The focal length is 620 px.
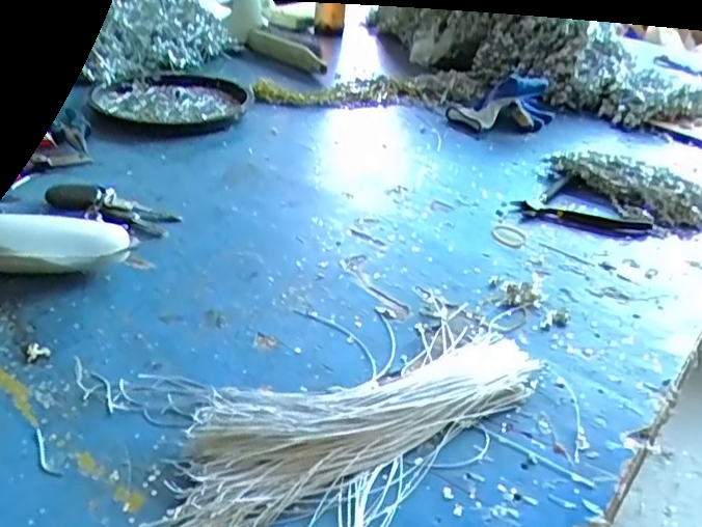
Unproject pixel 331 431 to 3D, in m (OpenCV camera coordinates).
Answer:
(-0.012, 0.103, 0.382)

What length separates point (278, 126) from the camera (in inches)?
34.56

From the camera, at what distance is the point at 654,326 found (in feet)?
1.767

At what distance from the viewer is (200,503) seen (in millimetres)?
339

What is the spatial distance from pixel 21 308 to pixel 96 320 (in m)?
0.058

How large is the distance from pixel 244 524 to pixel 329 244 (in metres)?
0.316

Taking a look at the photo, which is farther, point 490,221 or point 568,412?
point 490,221

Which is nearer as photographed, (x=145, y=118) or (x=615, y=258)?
(x=615, y=258)

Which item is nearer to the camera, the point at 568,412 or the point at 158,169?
the point at 568,412

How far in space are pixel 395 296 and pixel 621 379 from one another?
0.629ft

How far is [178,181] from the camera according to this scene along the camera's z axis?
69.2 cm

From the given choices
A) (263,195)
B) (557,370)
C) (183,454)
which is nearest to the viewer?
(183,454)

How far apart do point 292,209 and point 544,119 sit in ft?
1.720

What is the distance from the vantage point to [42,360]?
43.2 centimetres

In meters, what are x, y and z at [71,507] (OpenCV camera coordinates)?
(-0.151, 0.132, 0.338)

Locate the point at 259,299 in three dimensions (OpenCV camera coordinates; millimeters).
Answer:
(-76, 30, 517)

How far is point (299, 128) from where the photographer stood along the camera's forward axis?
0.879 meters

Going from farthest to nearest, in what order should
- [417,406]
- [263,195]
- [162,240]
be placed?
[263,195] → [162,240] → [417,406]

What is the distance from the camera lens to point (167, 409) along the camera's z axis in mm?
403

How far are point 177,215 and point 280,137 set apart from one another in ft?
0.870

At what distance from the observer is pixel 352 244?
0.615 m

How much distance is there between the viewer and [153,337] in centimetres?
46.2

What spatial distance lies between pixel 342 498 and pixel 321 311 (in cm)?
18.2
